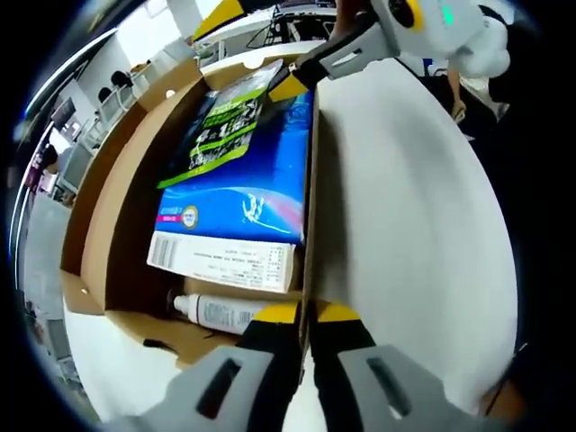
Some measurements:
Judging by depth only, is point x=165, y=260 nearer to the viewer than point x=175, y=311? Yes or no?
Yes.
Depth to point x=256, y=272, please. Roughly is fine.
About 10 centimetres.
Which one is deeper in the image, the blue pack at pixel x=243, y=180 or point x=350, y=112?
Point x=350, y=112.
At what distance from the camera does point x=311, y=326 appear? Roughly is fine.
About 8 centimetres.
